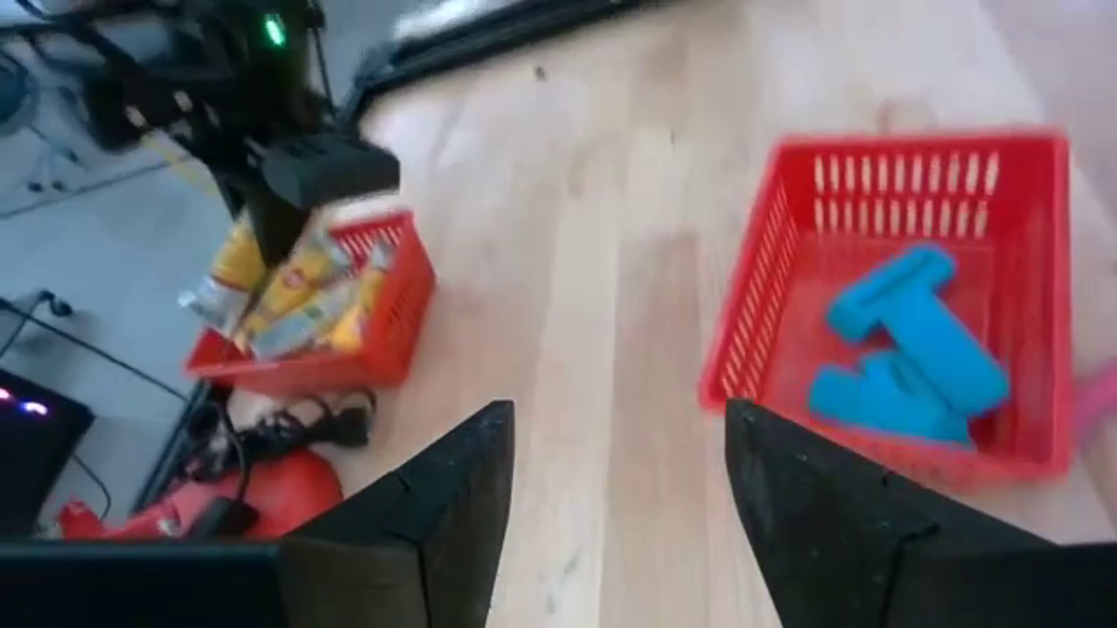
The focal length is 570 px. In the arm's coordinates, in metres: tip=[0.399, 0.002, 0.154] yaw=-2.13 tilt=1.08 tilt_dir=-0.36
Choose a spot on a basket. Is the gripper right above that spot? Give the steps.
Basket: pixel (863, 194)
Going straight down, the gripper lands at: (729, 607)
Gap right in the image: about 0.104 m
Gap up in the image: about 0.171 m
Image right, in the arm's axes = (cos(yaw), sin(yaw)) = (cos(-2.13), sin(-2.13)) = (-0.531, -0.848)
Image up, in the arm's axes = (-sin(yaw), cos(yaw)) = (0.848, -0.531)
Move = gap right * image right + gap up * image up = 0.104 * (-0.531, -0.848) + 0.171 * (0.848, -0.531) = (0.090, -0.179) m
New position = tip + move = (0.399, 0.002) + (0.090, -0.179) = (0.489, -0.177) m
Length of the move = sqrt(0.090^2 + (-0.179)^2) = 0.200 m
Lined up (within 0.02 m)? 0.200 >= 0.02, so no
